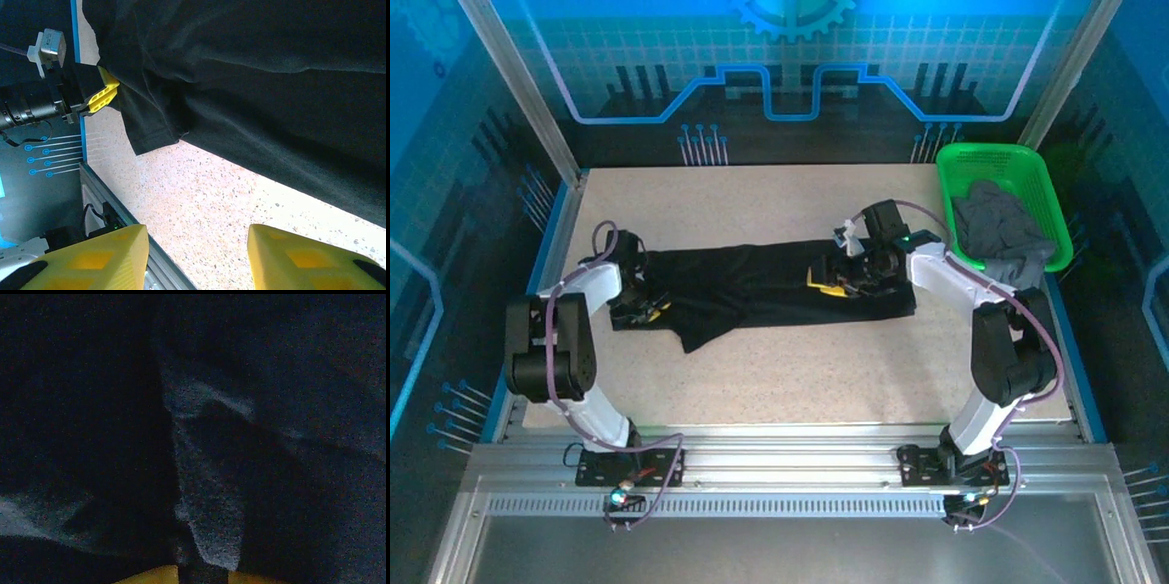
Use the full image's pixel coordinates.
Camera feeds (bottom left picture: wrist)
left-right and up-down from the tool axis to the black t-shirt at x=302, y=437: Right by 1.1 inches, up by 1.6 inches
end effector advance needed to reach the black t-shirt at x=302, y=437: 0.6 inches
